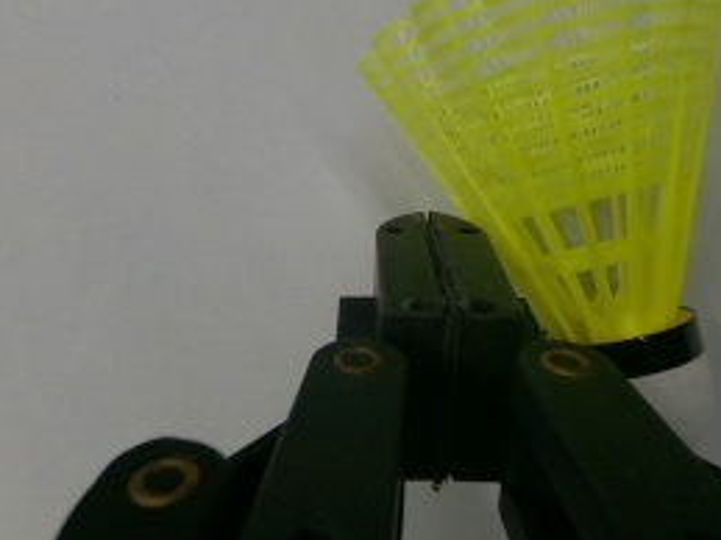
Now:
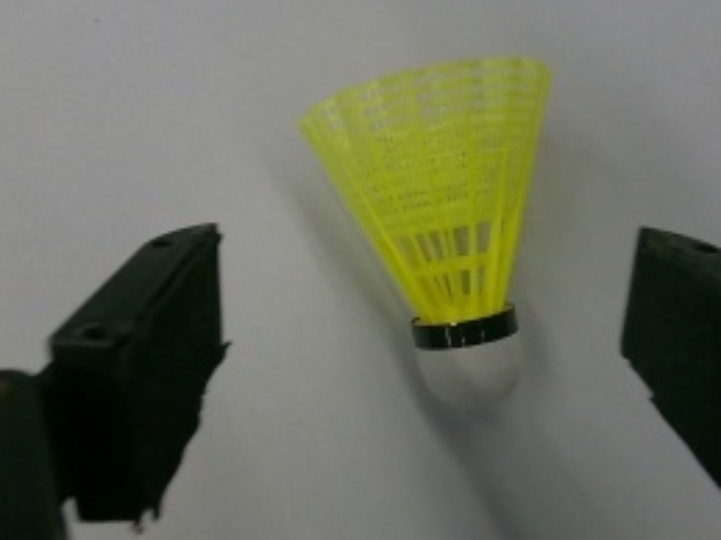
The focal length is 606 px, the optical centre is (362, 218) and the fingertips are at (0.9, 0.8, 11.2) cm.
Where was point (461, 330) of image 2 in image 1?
[620, 352]
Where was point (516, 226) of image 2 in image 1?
[694, 192]
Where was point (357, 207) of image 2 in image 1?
[452, 180]
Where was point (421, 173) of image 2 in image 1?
[550, 118]
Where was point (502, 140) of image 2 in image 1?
[676, 56]
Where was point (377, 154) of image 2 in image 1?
[479, 93]
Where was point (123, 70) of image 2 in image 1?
[147, 36]
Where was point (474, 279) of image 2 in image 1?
[637, 273]
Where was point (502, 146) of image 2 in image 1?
[676, 65]
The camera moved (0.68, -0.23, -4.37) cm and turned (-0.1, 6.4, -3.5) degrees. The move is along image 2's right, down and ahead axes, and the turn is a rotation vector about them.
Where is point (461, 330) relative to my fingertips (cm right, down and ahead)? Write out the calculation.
Same point in image 1: (620, 352)
Lens distortion: small
Corrected for the turn = (620, 352) rotated by (0.1, -6.4, 3.5) degrees = (535, 359)
Parallax in x = 535 − 461 = 74 px
Pixels from centre = 535 − 362 = 173 px
Depth = (focal length × move right − pixels from centre × move ahead) / parallax = (606 × 0.68 − 173 × (-4.37)) / 74 = (412.08 − (-756.01)) / 74 = 1168.09 / 74 = 15.8 cm
Right of the camera = (x − centre x) × depth / focal length = (461 − 362) × 15.8 / 606 = 2.6 cm
Down from the camera = (y − centre y) × depth / focal length = (330 − 218) × 15.8 / 606 = 2.9 cm
Offset = (right, down, depth) − fingertips = (2.6, 2.9, 15.8) − (0.9, 0.8, 11.2) = (1.7, 2.1, 4.6) cm
Between the fingers? no
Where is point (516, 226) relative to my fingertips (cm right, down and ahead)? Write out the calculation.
Same point in image 1: (694, 192)
Lens distortion: small
Corrected for the turn = (694, 192) rotated by (0.1, -6.4, 3.5) degrees = (612, 210)
Parallax in x = 612 − 516 = 96 px
Pixels from centre = 612 − 362 = 250 px
Depth = (focal length × move right − pixels from centre × move ahead) / parallax = (606 × 0.68 − 250 × (-4.37)) / 96 = (412.08 − (-1092.5)) / 96 = 1504.58 / 96 = 15.7 cm
Right of the camera = (x − centre x) × depth / focal length = (516 − 362) × 15.7 / 606 = 4.0 cm
Down from the camera = (y − centre y) × depth / focal length = (226 − 218) × 15.7 / 606 = 0.2 cm
Offset = (right, down, depth) − fingertips = (4.0, 0.2, 15.7) − (0.9, 0.8, 11.2) = (3.1, -0.6, 4.5) cm
Between the fingers? no
